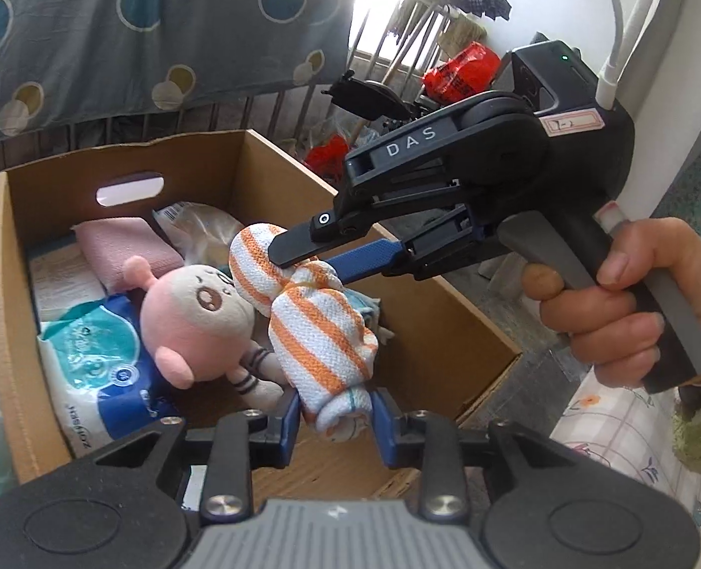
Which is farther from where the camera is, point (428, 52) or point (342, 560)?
point (428, 52)

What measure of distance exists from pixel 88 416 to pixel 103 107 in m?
1.303

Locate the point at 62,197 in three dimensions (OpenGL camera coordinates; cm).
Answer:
(-29.0, 9.5, -28.9)

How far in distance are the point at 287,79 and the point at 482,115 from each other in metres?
1.549

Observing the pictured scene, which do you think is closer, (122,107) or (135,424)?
(135,424)

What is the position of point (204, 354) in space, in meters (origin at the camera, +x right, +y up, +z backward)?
(-0.097, -0.045, -0.231)

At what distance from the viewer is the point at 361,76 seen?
1642mm

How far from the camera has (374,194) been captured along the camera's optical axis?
155mm

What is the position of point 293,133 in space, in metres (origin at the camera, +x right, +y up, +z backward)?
(-0.266, 0.730, -1.684)

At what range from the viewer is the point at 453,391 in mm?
293

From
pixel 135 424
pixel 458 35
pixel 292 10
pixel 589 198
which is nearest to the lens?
pixel 589 198

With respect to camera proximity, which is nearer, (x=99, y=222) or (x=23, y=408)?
(x=23, y=408)

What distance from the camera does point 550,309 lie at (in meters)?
0.143

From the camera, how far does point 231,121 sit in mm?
1453

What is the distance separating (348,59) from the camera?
153.0 cm

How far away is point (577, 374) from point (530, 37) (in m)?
1.674

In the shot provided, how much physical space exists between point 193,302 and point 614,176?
25.8 cm

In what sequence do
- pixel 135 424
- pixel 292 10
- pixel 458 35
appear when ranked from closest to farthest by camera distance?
1. pixel 135 424
2. pixel 292 10
3. pixel 458 35

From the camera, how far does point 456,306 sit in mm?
284

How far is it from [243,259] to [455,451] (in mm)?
142

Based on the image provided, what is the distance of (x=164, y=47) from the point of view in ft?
3.266

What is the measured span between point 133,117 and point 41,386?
54.01 inches

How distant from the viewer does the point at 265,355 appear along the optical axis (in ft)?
0.950
